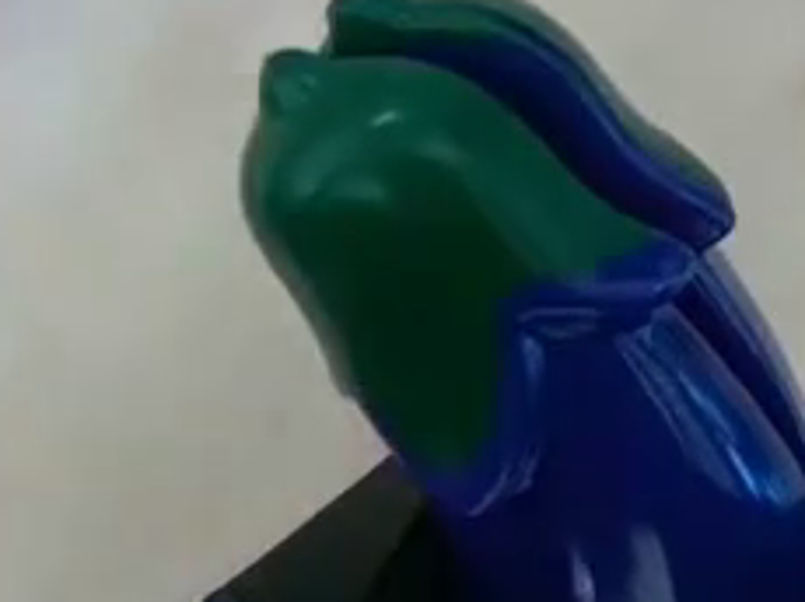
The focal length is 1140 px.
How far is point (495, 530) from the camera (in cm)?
7.7
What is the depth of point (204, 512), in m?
0.178
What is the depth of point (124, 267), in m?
0.169
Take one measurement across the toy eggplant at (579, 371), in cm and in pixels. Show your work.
True size ≈ 2.5 cm
Edges: (397, 457), (743, 295)
Size in the image = √((743 − 397)² + (457 − 295)²) = 382 px
